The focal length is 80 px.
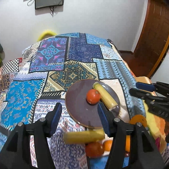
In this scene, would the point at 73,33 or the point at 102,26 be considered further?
the point at 102,26

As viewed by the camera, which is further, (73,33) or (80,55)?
(73,33)

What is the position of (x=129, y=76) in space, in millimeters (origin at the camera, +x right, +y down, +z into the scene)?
(223, -37, 350)

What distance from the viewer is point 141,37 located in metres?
1.390

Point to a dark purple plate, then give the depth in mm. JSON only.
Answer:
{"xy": [78, 104], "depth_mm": 255}

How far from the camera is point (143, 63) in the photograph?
1.597 m

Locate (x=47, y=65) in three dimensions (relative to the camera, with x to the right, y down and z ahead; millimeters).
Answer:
(-188, -100, 372)

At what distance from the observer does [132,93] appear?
0.153 metres

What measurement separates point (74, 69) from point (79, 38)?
0.309 m

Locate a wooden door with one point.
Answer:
[155, 39]

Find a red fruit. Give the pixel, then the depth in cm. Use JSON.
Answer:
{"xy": [94, 149], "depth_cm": 13.9}

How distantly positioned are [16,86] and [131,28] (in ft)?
7.331

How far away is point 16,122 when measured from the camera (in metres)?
0.167

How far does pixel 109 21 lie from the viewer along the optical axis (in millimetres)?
1110

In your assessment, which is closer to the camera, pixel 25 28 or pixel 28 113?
pixel 28 113

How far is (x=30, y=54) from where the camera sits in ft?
1.357

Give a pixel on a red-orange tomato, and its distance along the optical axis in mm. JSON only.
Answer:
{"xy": [93, 96], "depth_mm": 241}

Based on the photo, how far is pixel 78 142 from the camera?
0.521 feet

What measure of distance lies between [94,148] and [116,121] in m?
0.131

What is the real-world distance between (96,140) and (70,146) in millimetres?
72

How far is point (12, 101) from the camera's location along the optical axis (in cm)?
22.2
